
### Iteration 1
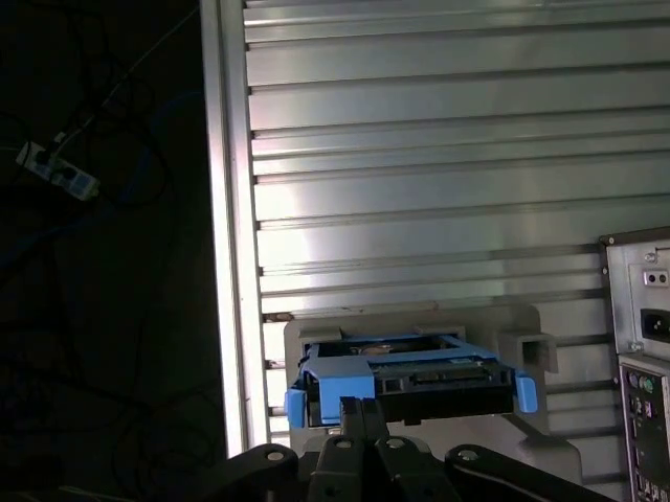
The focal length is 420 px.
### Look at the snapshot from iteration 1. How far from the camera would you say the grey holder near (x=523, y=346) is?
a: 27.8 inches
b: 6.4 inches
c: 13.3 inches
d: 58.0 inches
c


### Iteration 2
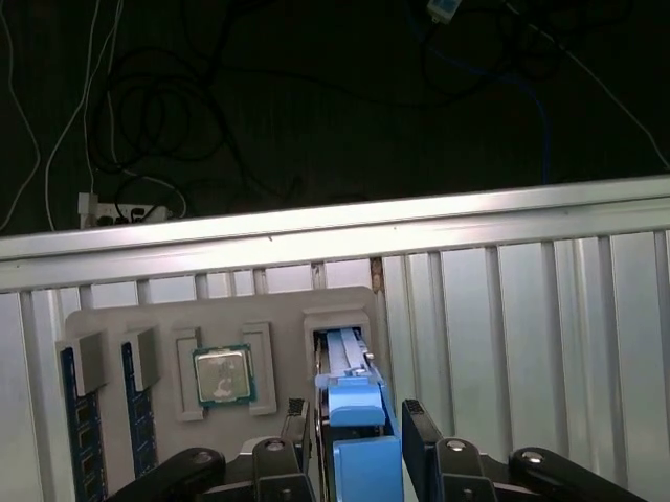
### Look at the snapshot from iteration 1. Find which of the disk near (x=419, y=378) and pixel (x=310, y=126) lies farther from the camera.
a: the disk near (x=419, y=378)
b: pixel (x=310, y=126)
b

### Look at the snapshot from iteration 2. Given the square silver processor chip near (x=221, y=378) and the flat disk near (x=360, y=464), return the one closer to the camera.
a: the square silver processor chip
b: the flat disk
b


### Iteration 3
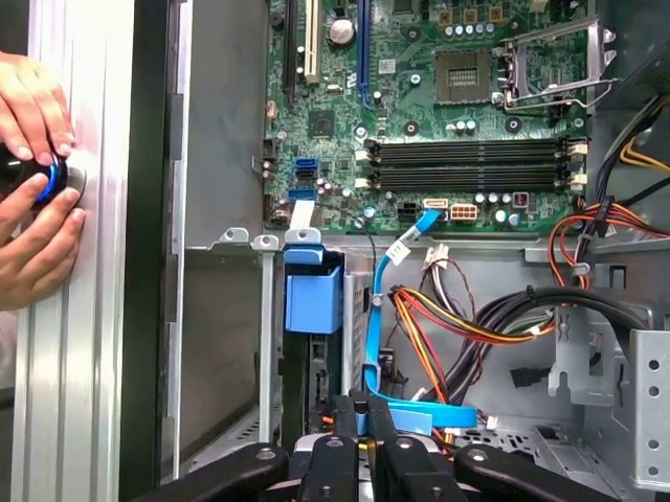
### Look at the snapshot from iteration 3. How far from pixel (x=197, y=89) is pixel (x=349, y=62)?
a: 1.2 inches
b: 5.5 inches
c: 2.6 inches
b

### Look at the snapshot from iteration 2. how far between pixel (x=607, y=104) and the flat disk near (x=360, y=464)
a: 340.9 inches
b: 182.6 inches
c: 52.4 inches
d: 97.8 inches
c

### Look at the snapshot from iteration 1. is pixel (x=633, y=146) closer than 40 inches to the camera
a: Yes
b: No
a

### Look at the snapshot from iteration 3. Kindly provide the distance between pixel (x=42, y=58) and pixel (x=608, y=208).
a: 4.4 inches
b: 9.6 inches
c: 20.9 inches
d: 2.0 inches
c

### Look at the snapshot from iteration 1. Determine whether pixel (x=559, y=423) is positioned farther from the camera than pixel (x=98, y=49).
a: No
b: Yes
a

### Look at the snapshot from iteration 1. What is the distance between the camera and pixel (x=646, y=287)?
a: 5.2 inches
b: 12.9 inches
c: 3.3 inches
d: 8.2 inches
b

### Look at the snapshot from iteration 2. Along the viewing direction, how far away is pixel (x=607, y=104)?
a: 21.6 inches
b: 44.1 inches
b

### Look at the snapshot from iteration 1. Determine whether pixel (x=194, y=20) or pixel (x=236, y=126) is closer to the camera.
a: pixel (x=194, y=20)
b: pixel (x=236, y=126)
b

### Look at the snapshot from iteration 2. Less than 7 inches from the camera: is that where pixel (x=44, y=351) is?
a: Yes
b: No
b

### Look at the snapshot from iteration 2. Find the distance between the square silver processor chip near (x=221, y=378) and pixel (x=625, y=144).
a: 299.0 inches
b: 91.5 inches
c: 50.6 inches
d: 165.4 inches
c

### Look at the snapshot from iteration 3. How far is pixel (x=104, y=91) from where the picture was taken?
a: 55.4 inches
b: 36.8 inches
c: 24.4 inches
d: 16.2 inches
d

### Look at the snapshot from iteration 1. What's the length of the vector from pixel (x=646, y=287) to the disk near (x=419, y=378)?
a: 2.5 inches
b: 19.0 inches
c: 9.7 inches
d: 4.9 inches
c

